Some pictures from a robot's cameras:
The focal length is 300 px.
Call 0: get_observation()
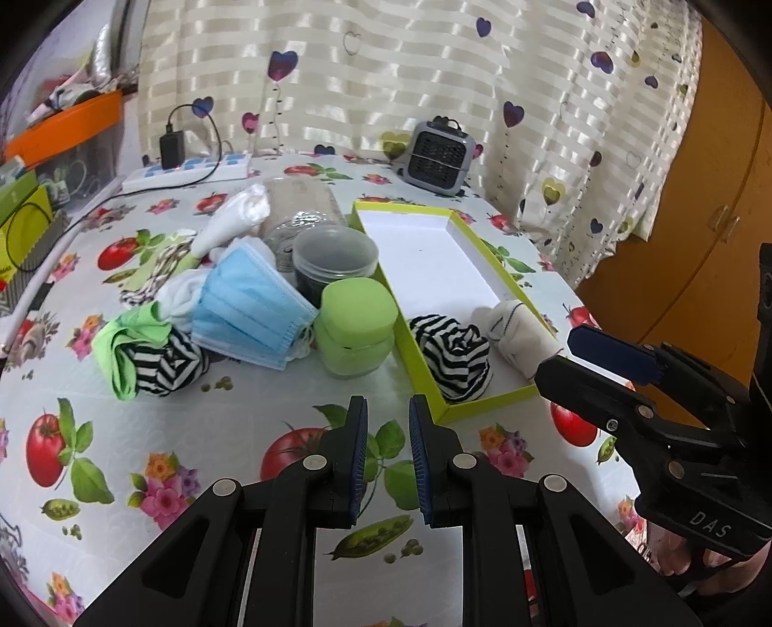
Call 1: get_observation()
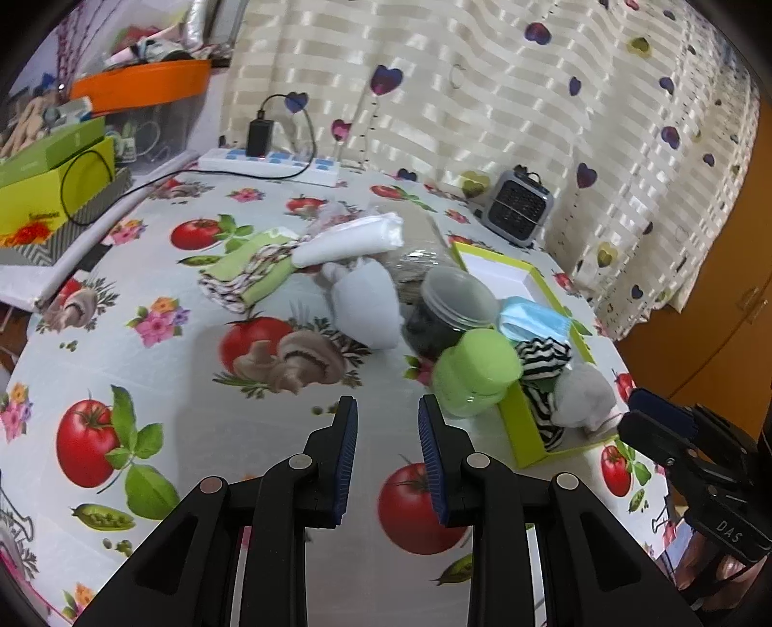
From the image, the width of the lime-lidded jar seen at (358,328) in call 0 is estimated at 5.5 cm.
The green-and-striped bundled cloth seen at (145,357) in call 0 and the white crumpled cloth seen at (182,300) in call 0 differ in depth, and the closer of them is the green-and-striped bundled cloth.
